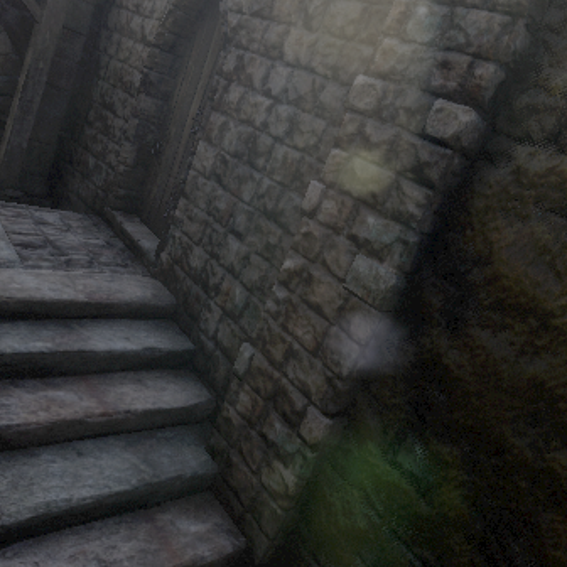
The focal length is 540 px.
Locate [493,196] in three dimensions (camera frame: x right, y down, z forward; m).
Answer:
(1.65, -0.68, 4.00)

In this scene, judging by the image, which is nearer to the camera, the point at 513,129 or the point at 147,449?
the point at 513,129

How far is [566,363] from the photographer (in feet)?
11.5

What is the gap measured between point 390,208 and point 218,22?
191 inches

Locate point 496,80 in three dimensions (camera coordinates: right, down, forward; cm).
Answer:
(164, -157, 386)

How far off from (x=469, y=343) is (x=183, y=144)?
5.70m

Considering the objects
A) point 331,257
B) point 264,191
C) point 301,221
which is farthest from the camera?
point 264,191

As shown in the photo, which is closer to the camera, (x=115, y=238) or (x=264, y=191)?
(x=264, y=191)

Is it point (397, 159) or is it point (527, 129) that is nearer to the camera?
point (527, 129)

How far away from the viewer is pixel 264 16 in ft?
21.0

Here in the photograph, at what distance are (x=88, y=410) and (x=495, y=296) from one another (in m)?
3.92

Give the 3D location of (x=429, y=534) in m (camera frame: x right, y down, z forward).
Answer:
(1.16, 1.95, 4.25)

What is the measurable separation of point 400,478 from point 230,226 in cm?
354

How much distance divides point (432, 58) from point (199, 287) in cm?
406

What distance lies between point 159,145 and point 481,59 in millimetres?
6025

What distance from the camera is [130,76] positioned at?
897cm

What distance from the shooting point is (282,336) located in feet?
17.4

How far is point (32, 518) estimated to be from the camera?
467 cm

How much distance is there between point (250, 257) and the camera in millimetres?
6284

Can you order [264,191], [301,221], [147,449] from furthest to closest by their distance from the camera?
[264,191] → [147,449] → [301,221]

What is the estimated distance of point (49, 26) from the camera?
28.2 ft

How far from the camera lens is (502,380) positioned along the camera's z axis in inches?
152

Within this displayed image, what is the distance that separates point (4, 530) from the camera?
4.56 metres
